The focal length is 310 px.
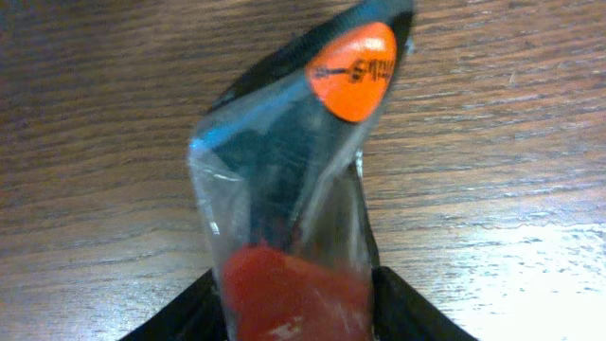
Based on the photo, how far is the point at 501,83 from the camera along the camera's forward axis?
8.8 cm

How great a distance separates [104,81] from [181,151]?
0.04 meters

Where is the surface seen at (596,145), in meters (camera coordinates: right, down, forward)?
(0.085, -0.007, 0.087)

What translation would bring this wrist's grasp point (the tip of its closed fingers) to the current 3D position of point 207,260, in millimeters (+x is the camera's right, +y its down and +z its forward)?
(-32, -3, 11)

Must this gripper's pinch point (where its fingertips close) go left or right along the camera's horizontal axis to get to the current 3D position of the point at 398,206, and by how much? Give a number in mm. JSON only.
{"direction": "right", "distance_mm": 31}

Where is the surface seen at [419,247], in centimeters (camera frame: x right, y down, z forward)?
(3.8, 2.5, 9.7)

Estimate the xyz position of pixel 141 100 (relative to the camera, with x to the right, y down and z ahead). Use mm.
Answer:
(-52, -23, 101)

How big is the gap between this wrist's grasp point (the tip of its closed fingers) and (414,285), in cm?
3.7

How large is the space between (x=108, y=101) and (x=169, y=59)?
26mm

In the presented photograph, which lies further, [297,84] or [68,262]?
[68,262]

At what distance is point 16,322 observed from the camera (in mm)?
117

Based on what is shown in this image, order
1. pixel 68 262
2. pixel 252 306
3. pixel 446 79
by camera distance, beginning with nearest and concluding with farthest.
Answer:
pixel 252 306 → pixel 446 79 → pixel 68 262

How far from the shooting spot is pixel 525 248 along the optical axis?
9.3cm

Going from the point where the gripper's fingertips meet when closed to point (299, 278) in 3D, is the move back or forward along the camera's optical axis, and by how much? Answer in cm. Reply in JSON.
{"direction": "back", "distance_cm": 2.6}

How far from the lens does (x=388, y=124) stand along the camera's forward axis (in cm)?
9.3

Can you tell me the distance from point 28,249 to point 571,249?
183mm

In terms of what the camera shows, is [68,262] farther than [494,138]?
Yes

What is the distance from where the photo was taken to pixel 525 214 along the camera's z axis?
0.301 feet

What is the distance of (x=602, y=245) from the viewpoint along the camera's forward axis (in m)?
0.09

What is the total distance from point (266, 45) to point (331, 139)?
37 millimetres

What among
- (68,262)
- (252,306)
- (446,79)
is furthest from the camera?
(68,262)

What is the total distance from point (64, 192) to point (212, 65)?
0.07 metres

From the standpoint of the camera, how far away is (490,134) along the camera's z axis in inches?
3.55

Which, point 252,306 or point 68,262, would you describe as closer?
point 252,306

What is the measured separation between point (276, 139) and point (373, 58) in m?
0.03

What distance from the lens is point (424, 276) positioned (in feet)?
0.32

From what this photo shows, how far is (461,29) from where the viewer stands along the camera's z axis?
0.287ft
